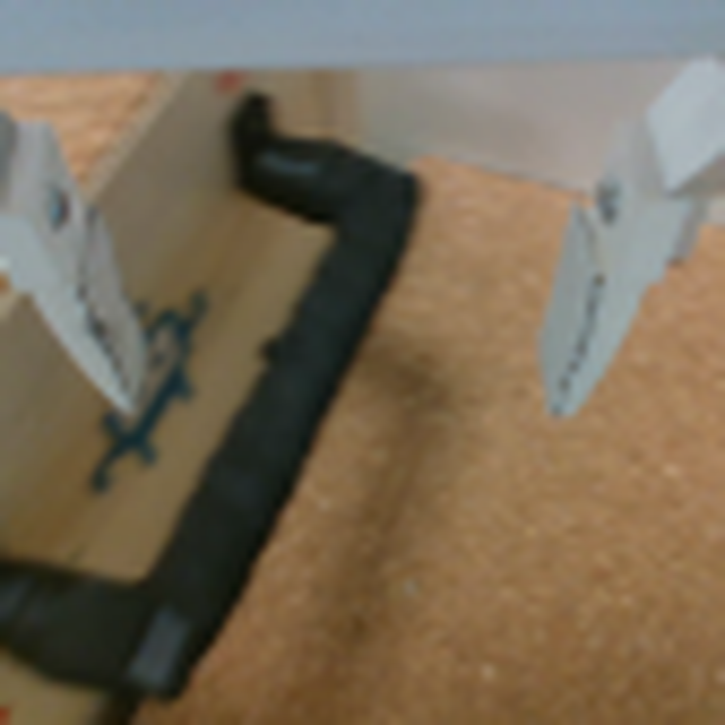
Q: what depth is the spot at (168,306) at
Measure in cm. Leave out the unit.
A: 35.0
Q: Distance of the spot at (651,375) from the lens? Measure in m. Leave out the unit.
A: 0.490
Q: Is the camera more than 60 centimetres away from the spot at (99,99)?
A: No
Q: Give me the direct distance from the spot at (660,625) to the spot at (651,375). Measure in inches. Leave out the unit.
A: 5.3
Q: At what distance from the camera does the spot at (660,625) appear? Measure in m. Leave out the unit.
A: 0.421
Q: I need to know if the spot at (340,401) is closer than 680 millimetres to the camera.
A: Yes
